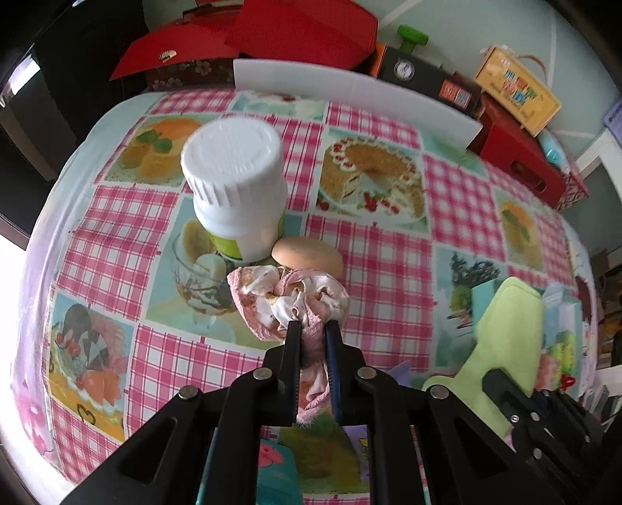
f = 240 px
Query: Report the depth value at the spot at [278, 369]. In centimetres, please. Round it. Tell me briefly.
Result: In this image, the depth of the spot at [278, 369] is roughly 8 cm.
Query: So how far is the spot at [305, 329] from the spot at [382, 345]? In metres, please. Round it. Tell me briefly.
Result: Measured point to point, the spot at [305, 329] and the spot at [382, 345] are 0.09 m apart.
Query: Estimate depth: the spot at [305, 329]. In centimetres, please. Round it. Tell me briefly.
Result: From the lens, the spot at [305, 329] is about 11 cm away.
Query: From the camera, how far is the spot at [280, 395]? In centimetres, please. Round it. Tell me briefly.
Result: The camera is separated from the spot at [280, 395] by 7 cm.
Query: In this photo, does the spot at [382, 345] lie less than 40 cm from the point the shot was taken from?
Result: Yes.
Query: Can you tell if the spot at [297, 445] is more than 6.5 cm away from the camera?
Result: Yes.
